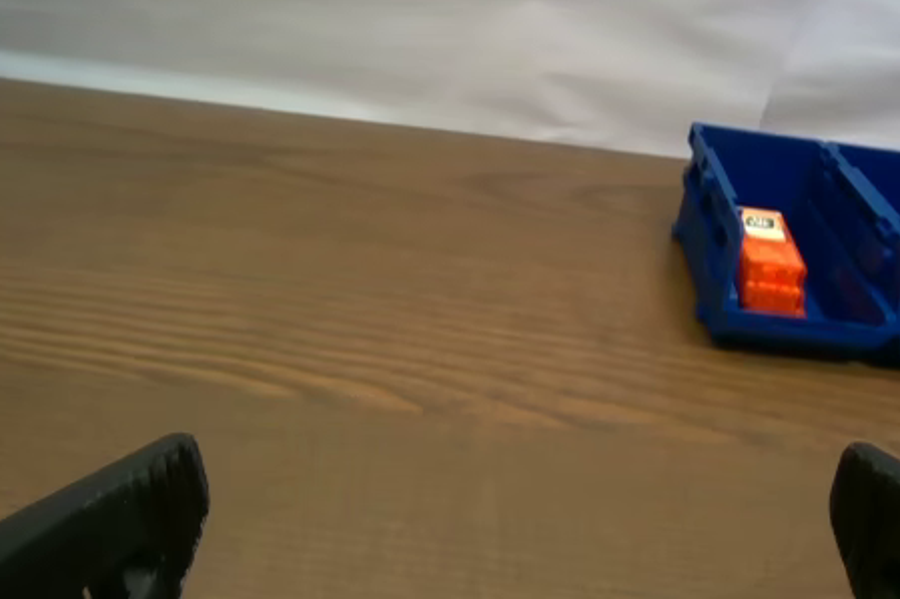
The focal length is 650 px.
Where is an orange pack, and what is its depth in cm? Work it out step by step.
Pixel: (770, 265)
Opposite edges: (740, 263), (802, 263)
Span in pixels = 802 - 740 = 62 px
Physical span: about 3.7 cm
Depth = focal length * physical span / span in pixels = 650 * 3.7 / 62 = 38.8 cm
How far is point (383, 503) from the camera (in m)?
0.276
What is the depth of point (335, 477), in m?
0.284
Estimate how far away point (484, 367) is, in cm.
35.5
